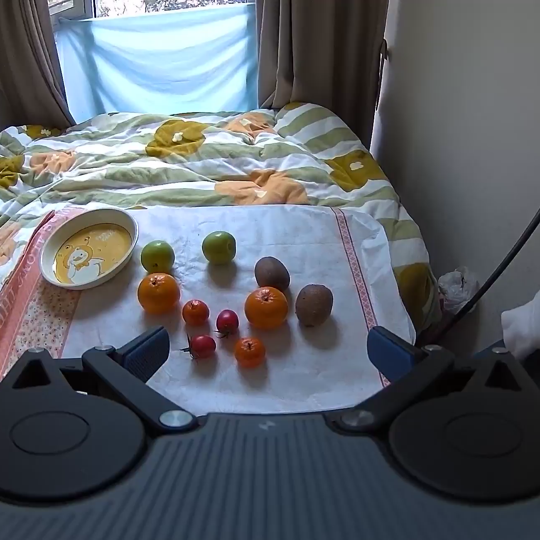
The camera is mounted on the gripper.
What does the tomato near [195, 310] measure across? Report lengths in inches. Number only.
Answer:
1.5
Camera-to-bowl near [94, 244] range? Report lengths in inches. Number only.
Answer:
20.3
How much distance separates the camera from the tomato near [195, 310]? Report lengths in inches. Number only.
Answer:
15.9
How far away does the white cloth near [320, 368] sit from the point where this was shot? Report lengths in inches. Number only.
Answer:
14.9
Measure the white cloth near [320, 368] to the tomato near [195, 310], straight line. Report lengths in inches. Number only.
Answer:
7.1
